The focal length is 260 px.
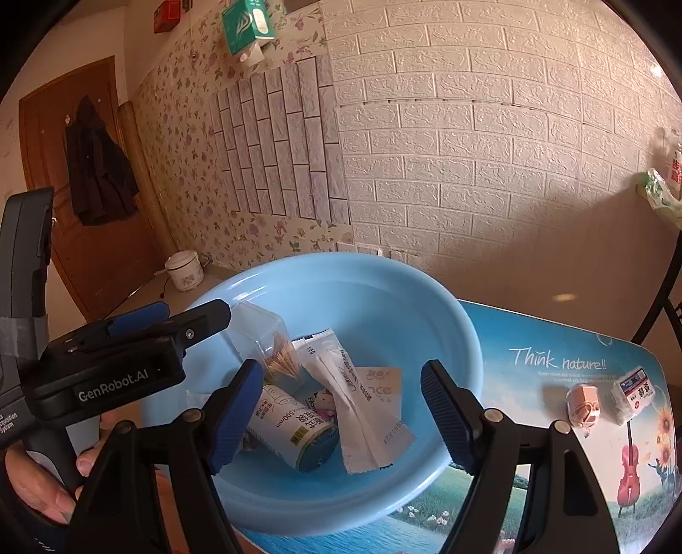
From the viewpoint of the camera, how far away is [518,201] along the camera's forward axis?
0.539m

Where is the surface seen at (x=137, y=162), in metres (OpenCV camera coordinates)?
(-1.522, -0.976, 1.313)

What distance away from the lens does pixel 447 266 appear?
30.45 inches

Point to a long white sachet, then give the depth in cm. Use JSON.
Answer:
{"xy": [362, 418], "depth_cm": 16.1}

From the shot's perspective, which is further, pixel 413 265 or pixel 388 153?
pixel 413 265

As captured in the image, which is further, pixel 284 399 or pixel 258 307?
pixel 258 307

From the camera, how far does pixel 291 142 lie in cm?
78.6

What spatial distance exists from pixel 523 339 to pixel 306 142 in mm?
823

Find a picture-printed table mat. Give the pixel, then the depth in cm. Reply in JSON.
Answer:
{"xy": [533, 341], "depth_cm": 25.5}

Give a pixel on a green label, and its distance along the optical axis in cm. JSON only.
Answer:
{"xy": [294, 431], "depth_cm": 16.4}

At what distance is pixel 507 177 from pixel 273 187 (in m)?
0.823

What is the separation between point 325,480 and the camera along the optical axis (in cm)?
16.9

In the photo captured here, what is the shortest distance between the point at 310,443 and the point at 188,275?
1649 mm

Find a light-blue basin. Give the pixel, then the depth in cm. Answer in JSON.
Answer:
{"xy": [362, 290], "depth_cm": 26.8}

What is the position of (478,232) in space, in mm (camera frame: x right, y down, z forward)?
(388, -170, 656)

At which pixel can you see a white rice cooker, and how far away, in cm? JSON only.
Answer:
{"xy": [184, 271], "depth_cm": 144.7}

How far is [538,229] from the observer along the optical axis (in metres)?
0.543

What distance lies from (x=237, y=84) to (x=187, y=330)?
1.070 meters

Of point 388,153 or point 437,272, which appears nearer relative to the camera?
point 388,153

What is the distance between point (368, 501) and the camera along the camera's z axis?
8.7cm

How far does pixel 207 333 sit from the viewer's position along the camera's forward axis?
13.3cm

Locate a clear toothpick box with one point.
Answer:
[273,354]

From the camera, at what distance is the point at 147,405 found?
13.4cm
